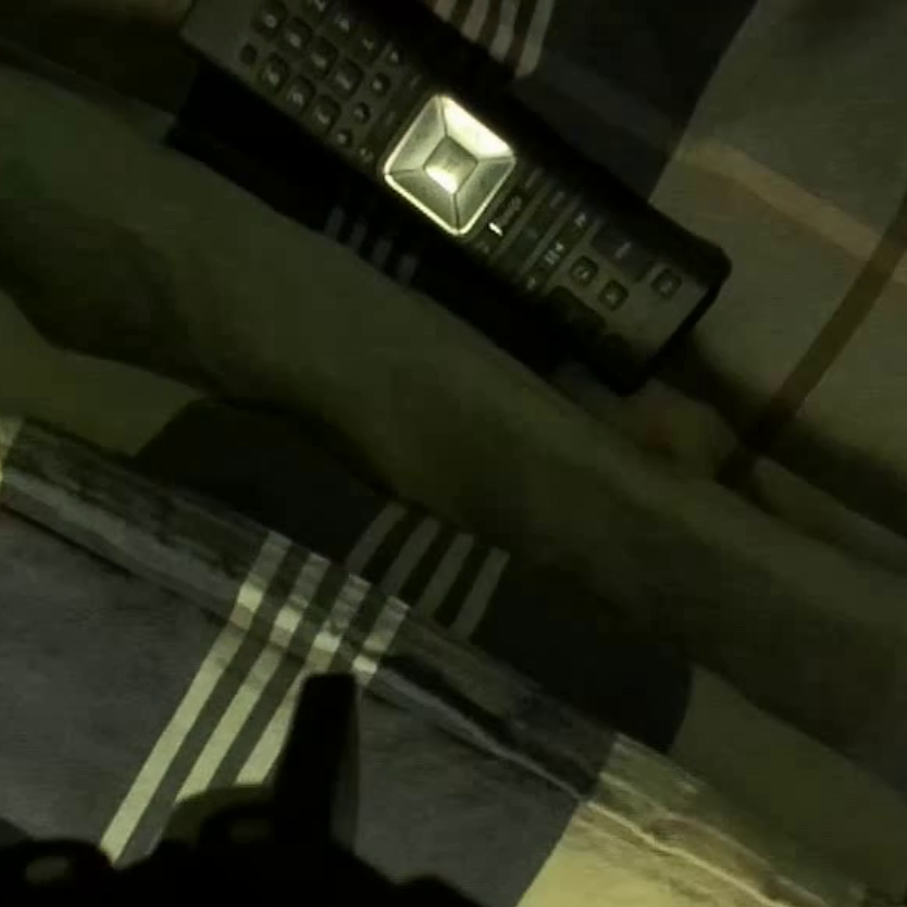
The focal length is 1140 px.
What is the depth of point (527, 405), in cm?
37.3
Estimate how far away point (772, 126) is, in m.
0.374
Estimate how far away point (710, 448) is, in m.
0.411
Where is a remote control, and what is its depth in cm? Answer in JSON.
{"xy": [368, 72], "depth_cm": 36.7}
